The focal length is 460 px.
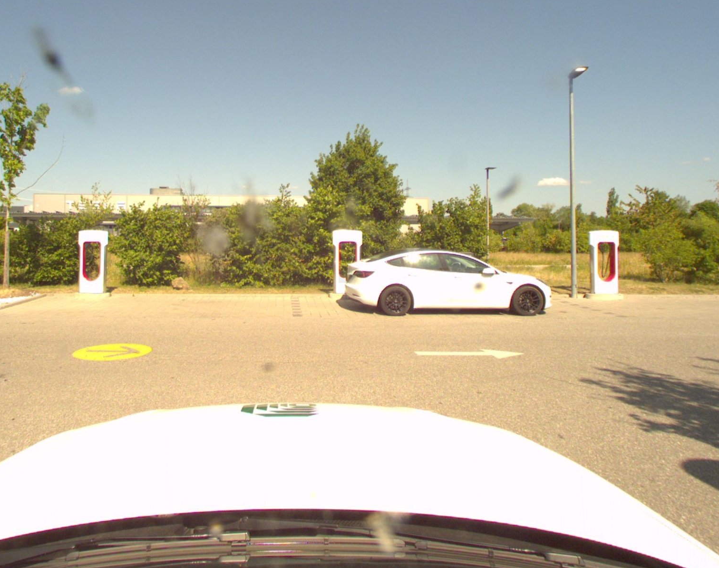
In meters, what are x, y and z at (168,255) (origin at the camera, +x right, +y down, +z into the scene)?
(-6.17, -0.86, 13.97)

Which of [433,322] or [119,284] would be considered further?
[119,284]

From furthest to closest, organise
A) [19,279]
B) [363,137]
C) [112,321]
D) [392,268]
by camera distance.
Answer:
[363,137] > [19,279] > [392,268] > [112,321]

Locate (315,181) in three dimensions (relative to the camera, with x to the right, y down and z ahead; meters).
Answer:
(-1.78, -3.84, 17.23)

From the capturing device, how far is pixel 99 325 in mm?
7973

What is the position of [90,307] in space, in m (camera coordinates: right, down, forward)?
(-6.40, 0.60, 10.09)

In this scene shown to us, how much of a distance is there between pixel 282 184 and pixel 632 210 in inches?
1122

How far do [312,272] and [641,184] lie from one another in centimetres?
3591

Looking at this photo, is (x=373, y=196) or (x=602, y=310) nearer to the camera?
(x=602, y=310)

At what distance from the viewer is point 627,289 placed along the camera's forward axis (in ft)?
49.8

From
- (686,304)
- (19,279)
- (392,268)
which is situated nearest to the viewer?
(392,268)

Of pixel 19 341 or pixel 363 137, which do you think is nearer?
pixel 19 341

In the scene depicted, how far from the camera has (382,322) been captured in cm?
953

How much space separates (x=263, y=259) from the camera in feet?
47.2

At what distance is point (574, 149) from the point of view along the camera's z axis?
1362 centimetres

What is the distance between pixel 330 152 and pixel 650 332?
1249 centimetres

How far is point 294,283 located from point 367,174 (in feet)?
16.6

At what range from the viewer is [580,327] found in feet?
30.7

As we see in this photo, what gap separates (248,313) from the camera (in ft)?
33.0

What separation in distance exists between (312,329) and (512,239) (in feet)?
105

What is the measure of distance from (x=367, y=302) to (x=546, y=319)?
3584mm

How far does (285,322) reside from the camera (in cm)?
892

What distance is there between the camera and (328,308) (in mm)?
11027
